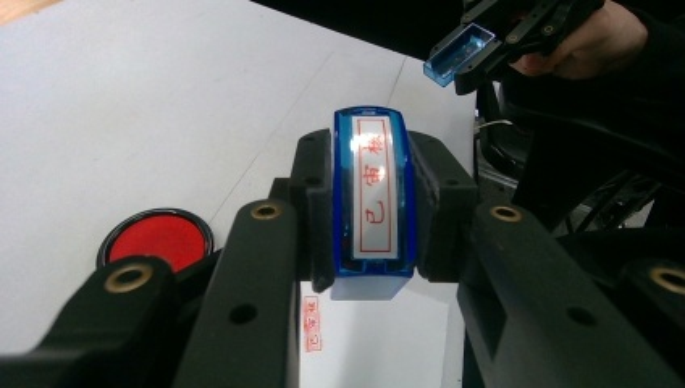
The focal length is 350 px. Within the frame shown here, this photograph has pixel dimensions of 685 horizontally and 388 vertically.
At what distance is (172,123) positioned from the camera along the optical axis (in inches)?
12.39

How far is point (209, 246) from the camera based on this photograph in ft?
0.77

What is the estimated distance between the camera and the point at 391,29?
584mm

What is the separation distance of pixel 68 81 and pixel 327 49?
11.18 inches

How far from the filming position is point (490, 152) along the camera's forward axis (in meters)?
0.81

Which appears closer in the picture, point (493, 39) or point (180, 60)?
point (493, 39)

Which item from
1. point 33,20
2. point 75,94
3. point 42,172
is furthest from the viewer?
point 33,20

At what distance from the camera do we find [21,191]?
0.797 ft

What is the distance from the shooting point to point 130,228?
23.0 cm

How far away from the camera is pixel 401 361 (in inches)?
8.82

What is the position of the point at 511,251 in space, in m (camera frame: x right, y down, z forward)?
(0.032, 0.011, 0.067)

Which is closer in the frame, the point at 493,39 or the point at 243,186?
the point at 493,39

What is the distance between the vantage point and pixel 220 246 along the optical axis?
24.8 cm

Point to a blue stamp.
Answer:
[374,201]

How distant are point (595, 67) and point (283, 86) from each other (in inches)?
11.59

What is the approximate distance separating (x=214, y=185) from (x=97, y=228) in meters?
0.08

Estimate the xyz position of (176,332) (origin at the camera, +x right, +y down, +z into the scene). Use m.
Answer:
(-0.030, 0.025, 0.063)

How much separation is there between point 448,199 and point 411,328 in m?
0.18
